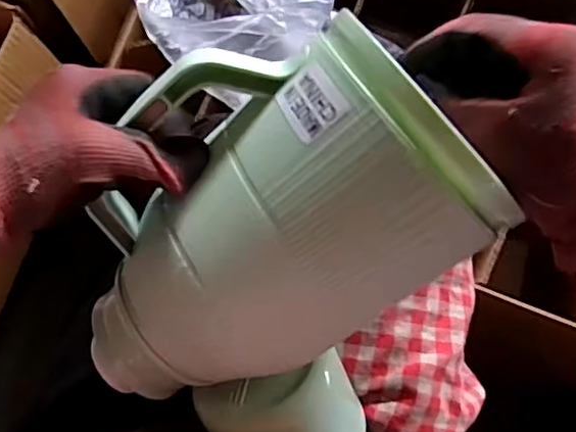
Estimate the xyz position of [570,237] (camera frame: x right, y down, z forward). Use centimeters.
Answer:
(11.4, 0.8, 27.0)

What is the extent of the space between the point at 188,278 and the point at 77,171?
72 mm

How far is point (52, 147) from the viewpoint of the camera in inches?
10.21

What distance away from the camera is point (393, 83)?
0.253 m

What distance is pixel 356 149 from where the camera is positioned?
0.848ft

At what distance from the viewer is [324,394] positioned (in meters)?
0.359

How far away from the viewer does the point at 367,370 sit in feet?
1.348

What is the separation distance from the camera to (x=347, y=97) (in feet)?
0.851

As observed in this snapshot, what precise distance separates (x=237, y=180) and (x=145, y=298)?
8.2cm

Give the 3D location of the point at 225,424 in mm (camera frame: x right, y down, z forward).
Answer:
(-37, 117, 353)

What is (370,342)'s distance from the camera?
0.415m

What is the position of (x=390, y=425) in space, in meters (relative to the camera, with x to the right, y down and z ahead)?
(0.061, 0.129, 0.401)

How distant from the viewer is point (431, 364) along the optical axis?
16.21 inches

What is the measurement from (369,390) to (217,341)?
14.4cm

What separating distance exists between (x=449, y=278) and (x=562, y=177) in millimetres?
189

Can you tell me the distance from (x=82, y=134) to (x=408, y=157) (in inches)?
5.49

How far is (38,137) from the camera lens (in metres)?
0.260

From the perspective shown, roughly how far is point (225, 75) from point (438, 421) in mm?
266

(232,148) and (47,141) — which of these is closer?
(47,141)
